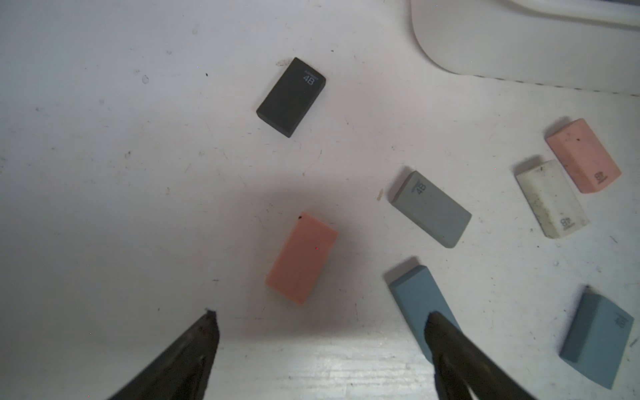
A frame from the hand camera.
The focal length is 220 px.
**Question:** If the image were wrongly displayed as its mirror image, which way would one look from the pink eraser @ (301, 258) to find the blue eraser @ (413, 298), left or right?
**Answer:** left

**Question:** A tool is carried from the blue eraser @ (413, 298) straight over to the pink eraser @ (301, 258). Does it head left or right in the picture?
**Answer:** left

